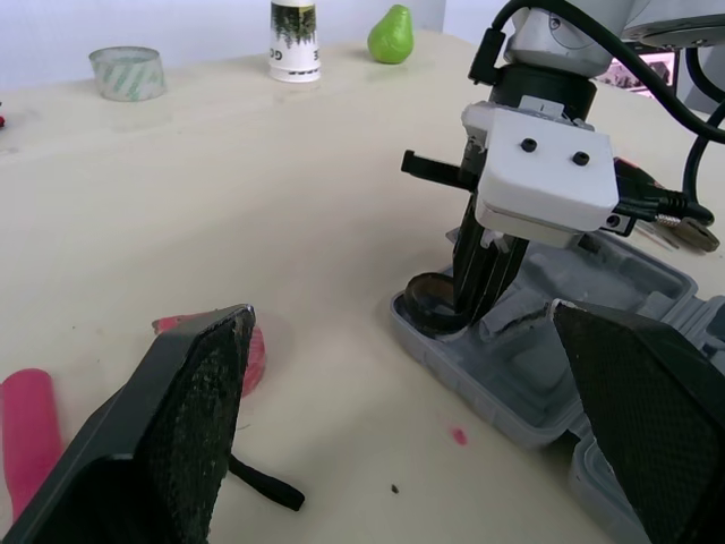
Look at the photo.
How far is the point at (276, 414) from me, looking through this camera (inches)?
8.9 inches.
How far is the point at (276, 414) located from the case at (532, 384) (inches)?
5.4 inches.
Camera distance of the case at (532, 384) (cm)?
23.8 centimetres.
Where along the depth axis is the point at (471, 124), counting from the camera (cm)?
19.9 centimetres.
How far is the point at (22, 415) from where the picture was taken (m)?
0.201 metres.
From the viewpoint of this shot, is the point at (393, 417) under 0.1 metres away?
No.
